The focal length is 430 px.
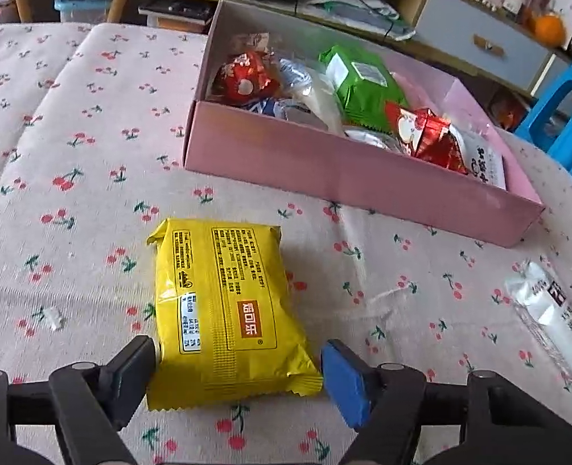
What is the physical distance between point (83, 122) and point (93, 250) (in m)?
0.10

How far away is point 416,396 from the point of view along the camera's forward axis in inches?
3.40

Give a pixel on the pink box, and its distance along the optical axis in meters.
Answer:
(355, 173), 0.240 meters

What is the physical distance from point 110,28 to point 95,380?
1.157ft

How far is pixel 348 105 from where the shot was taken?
292mm

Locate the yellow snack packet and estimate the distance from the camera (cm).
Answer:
[227, 313], 14.3 cm

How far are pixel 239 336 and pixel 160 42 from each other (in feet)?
0.99

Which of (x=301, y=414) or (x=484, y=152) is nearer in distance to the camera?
(x=301, y=414)

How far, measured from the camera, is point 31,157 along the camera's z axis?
0.20 m

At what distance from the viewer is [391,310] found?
21.2cm

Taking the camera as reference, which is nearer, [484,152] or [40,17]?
[484,152]

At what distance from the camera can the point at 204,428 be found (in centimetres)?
14.2

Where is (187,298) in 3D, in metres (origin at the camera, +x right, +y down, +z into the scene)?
(-0.034, 0.023, 0.143)

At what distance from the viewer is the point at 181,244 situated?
159 millimetres

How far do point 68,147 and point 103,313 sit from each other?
113 millimetres

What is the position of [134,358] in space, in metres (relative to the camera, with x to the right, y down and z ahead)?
(-0.043, 0.036, 0.111)

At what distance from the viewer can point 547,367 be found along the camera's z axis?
8.75 inches

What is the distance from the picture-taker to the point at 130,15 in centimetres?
95.8

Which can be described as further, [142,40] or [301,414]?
[142,40]
